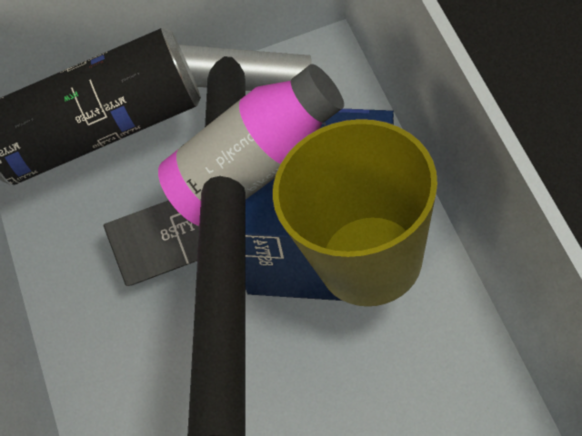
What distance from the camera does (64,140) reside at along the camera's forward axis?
2.060 ft

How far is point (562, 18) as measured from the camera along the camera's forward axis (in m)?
0.767

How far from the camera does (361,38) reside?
75.5 cm

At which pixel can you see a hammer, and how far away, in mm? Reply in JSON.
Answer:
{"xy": [225, 246], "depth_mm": 526}

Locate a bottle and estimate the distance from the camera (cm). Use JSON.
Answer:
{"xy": [249, 138], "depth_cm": 56.2}

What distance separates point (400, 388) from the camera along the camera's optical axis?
64.2cm

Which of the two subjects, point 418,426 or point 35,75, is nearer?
point 418,426

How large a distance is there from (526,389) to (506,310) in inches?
1.96

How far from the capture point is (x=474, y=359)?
0.646 metres

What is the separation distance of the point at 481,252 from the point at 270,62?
185mm

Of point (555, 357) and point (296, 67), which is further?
point (296, 67)

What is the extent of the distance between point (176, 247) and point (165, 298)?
0.154 feet

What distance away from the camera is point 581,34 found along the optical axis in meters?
0.759

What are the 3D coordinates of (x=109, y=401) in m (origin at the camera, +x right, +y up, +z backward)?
(-0.115, -0.116, -0.656)

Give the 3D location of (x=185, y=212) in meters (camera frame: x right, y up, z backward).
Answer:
(-0.060, 0.003, -0.588)

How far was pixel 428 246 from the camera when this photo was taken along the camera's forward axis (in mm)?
686

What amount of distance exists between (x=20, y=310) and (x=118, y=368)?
7.5cm

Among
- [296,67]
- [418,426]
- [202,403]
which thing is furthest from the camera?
[296,67]

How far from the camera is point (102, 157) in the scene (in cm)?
74.4
